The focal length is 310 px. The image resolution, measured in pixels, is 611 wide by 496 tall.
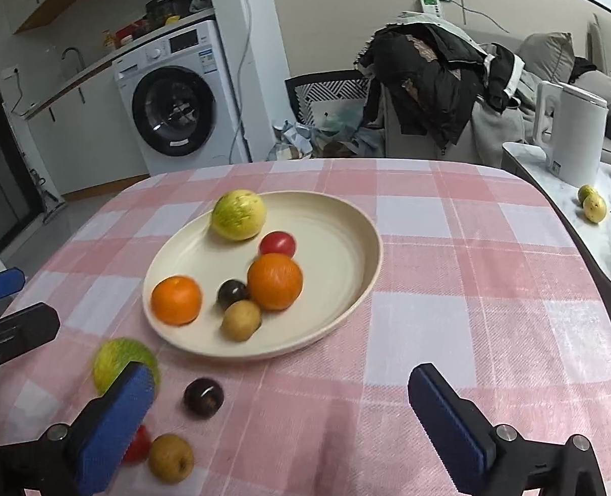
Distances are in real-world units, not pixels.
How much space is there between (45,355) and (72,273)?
0.14 m

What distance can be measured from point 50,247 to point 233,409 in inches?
80.08

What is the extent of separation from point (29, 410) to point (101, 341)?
0.11 metres

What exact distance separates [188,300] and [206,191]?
0.25 meters

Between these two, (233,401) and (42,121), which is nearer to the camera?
(233,401)

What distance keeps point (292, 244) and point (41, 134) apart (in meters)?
2.50

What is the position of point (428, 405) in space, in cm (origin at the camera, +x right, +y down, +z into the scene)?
(4.3, 5.2, 8.9)

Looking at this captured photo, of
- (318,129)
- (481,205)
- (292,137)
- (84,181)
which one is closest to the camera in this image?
(481,205)

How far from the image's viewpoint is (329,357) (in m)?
0.19

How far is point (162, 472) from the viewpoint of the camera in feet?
0.38

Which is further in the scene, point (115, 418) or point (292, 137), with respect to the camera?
point (292, 137)

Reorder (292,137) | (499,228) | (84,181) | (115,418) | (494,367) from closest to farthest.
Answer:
(115,418) < (494,367) < (499,228) < (292,137) < (84,181)

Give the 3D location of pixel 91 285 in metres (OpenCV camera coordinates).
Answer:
(-0.245, 0.037, 0.292)

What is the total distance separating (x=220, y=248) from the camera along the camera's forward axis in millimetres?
296

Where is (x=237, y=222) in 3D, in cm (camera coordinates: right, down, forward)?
(-6.0, -2.3, 27.3)

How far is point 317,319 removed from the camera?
0.686 ft

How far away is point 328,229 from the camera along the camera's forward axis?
0.29 m

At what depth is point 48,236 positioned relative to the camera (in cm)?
159.9

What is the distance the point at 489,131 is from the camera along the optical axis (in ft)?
2.87

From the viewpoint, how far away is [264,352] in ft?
0.55

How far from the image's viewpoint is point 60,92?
135.2 cm

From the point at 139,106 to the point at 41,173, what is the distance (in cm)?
129.4

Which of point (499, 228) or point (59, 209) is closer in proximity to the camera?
point (499, 228)
